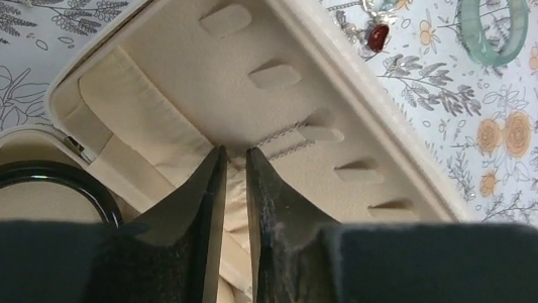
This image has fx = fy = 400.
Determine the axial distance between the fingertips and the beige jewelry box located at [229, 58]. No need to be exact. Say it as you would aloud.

one centimetre

